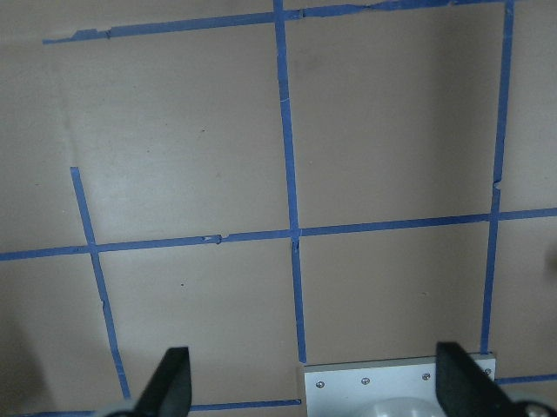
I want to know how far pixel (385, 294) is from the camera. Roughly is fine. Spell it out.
Fifty-one centimetres

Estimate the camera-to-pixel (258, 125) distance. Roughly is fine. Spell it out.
Forty-five centimetres

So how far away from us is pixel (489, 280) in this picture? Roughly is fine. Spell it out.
Fifty centimetres

